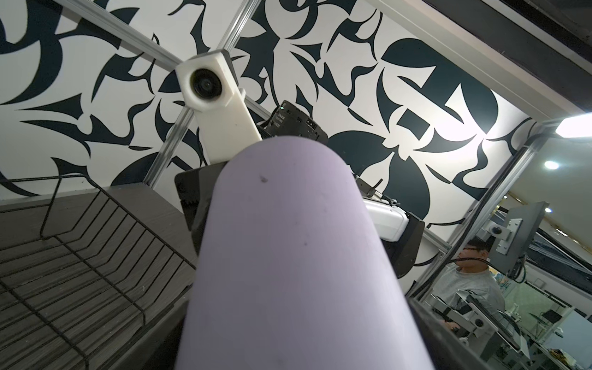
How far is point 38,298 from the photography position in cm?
39.5

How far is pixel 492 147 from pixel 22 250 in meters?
1.213

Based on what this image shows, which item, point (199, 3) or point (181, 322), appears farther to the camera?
point (199, 3)

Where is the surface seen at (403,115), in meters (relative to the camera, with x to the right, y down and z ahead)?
(0.366, -0.223, 0.796)

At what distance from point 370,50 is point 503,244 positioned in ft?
2.373

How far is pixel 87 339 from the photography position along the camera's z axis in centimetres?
39.2

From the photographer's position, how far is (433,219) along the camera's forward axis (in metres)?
0.815

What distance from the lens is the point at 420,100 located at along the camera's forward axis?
2.574ft

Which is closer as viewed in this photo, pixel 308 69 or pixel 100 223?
pixel 100 223

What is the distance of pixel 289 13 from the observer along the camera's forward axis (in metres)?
0.817

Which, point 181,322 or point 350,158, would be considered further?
point 350,158

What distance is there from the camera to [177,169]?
36.20 inches

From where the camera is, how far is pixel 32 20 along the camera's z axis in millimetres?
399

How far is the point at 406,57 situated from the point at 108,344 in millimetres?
1011

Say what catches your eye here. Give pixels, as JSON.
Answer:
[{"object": "tumbler", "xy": [291, 269]}]

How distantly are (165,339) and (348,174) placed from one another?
91 millimetres

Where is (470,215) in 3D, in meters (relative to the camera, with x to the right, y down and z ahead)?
(0.587, 0.094, 0.792)

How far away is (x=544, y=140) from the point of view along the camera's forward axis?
2.378 ft
